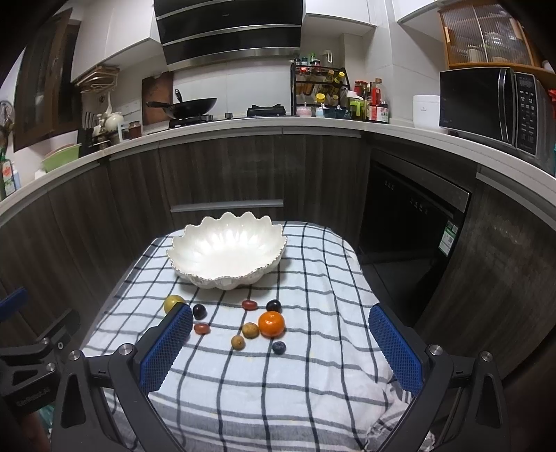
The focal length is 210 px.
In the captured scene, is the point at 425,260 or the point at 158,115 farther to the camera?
the point at 158,115

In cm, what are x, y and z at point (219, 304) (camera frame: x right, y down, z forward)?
(-12.2, 12.9, 40.1)

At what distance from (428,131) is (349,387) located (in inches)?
23.05

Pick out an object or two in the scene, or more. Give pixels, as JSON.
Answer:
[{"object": "microwave", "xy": [487, 104]}]

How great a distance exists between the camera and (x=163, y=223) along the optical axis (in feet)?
3.40

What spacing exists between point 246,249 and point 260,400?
384 millimetres

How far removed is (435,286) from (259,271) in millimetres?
483

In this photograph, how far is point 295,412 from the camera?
0.21m

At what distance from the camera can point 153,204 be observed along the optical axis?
975mm

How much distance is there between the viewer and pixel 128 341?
292mm

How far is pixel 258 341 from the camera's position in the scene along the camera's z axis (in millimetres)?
326

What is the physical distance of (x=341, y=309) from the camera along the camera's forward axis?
37.0cm

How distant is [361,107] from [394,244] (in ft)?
2.42

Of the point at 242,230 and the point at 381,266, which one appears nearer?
the point at 242,230

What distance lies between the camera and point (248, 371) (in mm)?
275

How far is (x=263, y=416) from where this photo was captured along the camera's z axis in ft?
0.69

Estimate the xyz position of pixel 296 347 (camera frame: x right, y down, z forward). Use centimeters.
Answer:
(2.6, 17.3, 31.2)

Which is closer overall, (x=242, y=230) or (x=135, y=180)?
(x=242, y=230)
